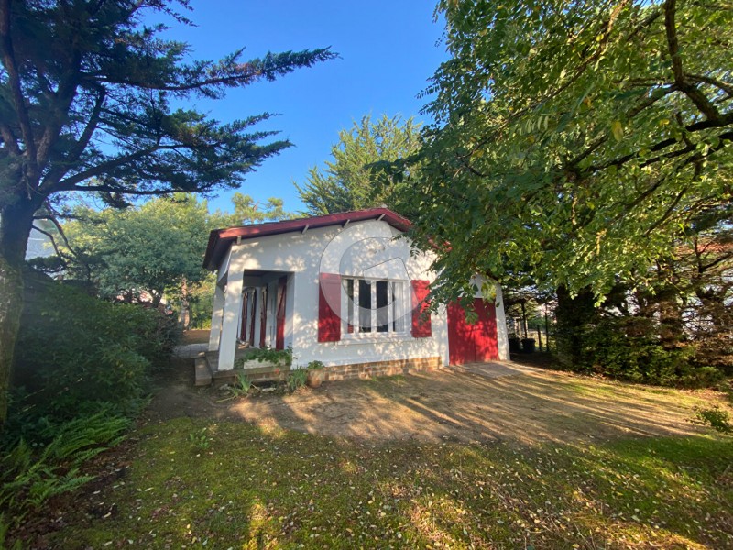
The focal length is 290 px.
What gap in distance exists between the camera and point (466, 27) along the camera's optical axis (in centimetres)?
267

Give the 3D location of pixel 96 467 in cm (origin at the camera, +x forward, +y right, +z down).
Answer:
(320, -297, 212)

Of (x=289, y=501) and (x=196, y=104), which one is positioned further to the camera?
(x=196, y=104)

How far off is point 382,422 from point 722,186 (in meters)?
5.56

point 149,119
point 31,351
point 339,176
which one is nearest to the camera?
point 31,351

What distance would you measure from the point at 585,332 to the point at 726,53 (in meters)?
7.46

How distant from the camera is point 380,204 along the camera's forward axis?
1730 centimetres

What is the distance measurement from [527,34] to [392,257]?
5.98 meters

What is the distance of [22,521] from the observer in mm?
2316

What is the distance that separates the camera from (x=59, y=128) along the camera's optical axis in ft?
12.8

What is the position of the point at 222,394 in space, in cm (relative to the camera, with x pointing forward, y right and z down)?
(596, -296, 246)

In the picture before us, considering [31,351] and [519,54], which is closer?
[519,54]

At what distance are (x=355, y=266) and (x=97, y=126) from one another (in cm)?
565

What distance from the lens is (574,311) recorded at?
8.75 m

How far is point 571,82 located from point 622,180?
1.88 metres

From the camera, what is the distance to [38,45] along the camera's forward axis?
11.8ft

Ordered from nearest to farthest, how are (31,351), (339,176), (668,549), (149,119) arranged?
1. (668,549)
2. (31,351)
3. (149,119)
4. (339,176)

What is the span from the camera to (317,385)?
265 inches

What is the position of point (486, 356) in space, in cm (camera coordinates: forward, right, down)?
(996, 410, 278)

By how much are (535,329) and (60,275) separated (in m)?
17.3

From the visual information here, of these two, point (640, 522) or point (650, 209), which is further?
point (650, 209)

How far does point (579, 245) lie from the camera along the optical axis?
393 cm

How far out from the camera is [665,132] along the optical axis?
317 cm
